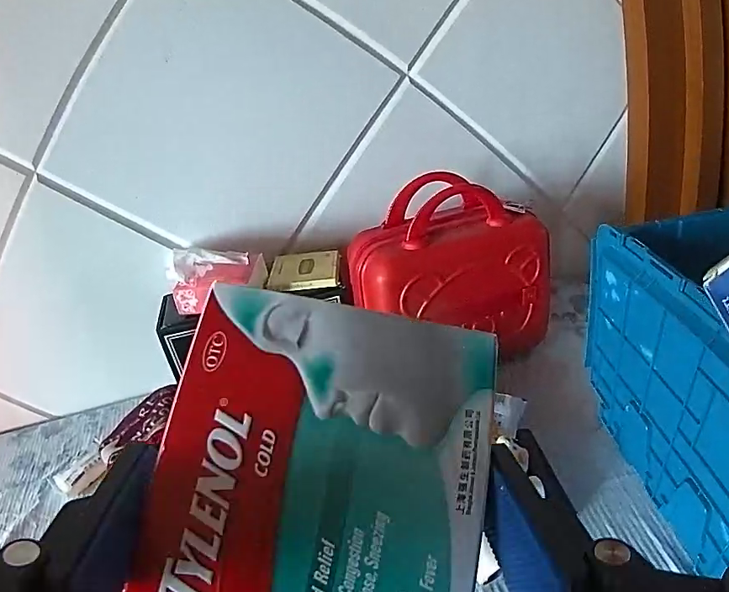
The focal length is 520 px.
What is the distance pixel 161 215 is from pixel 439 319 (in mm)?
448

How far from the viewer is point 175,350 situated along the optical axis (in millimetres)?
721

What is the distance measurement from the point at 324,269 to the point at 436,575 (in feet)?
2.247

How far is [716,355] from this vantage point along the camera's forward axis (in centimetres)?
35.0

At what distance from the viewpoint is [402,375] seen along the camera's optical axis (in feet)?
0.376

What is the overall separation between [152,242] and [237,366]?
73.1cm

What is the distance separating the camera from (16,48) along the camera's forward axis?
562 mm

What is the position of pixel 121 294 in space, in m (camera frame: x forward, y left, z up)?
(0.785, 0.398, 0.004)

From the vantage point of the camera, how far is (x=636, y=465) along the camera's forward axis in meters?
0.510

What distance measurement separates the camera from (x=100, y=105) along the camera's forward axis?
25.52 inches

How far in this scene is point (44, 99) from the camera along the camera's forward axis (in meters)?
0.613

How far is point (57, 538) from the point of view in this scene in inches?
2.78

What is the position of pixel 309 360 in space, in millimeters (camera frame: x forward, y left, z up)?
(114, 12, -14)

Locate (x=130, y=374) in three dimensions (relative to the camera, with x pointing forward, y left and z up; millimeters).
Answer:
(853, 417, -140)

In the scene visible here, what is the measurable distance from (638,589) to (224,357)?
96 mm

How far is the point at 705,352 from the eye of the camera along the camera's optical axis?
365 mm

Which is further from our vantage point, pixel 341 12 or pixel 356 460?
pixel 341 12

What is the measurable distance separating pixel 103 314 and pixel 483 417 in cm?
82.2

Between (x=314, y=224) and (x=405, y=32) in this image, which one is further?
(x=314, y=224)

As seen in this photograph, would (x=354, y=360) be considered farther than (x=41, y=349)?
No

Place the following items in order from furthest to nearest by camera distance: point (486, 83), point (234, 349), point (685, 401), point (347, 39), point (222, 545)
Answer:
point (486, 83) > point (347, 39) > point (685, 401) > point (234, 349) > point (222, 545)

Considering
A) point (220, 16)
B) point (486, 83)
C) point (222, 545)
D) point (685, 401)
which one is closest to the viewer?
point (222, 545)

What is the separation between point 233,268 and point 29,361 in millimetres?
445
